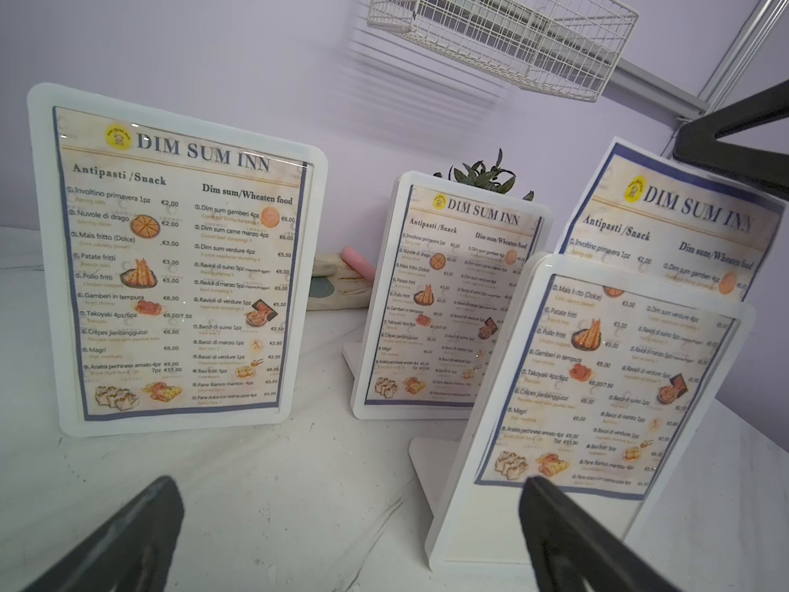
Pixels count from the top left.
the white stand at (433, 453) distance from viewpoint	33.0 cm
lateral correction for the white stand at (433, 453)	right
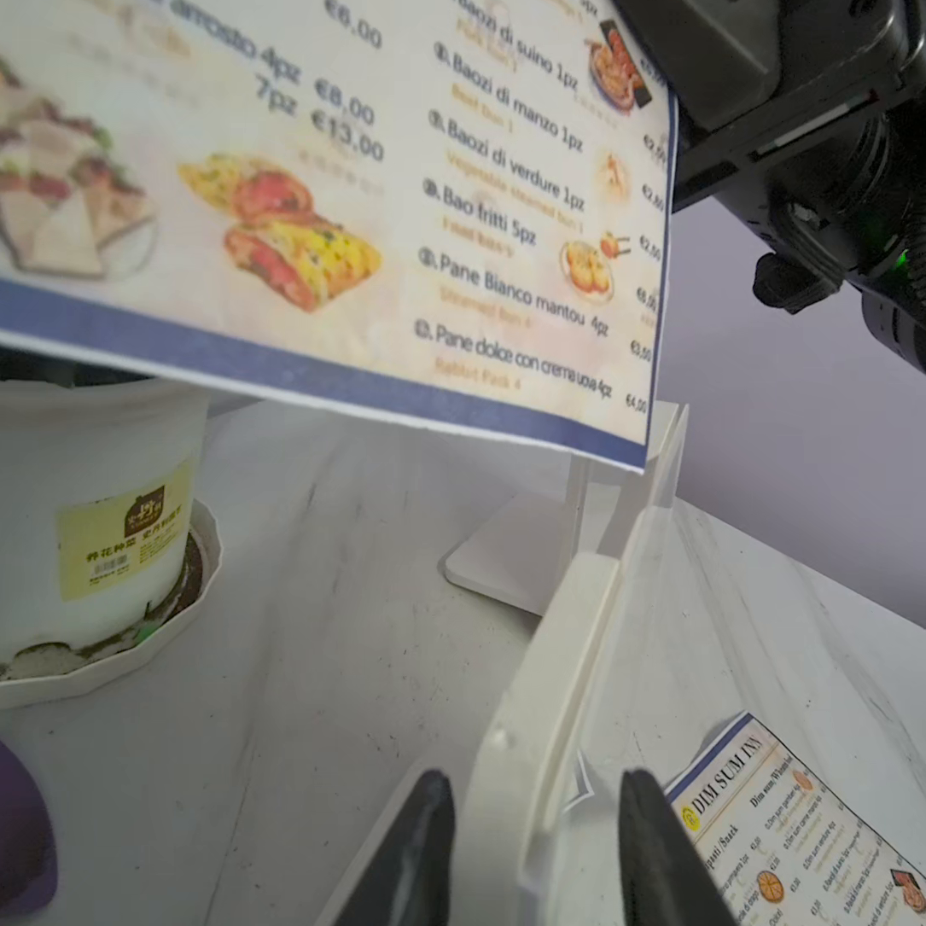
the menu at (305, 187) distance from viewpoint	8.3 cm
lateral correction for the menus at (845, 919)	right
